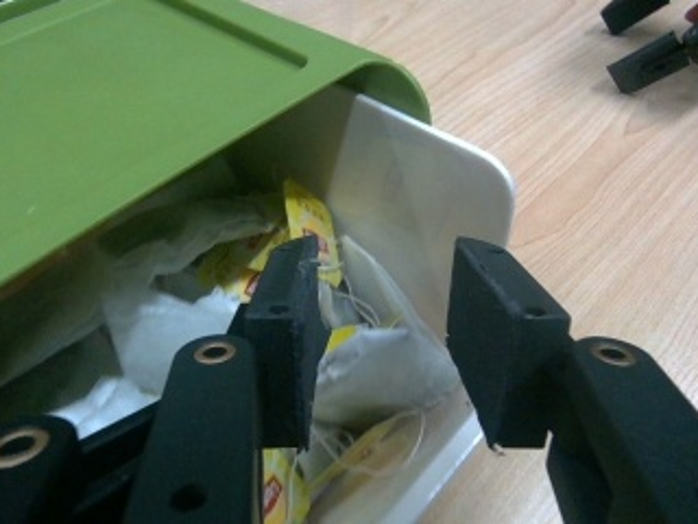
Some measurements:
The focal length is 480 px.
From the camera, how far is the lid at pixel [44, 132]?
~0.113 m
which is deeper the point at [5, 256] or the point at [574, 284]
the point at [574, 284]
Quick check: how far is the point at [666, 138] from the lid at pixel [44, 132]?
~0.327 m
Does the point at [666, 138] appear closer to the camera than the point at [262, 132] in this picture? True or false?
false
Checking: how far is the point at [280, 206] from my camera right now?
~0.167 m
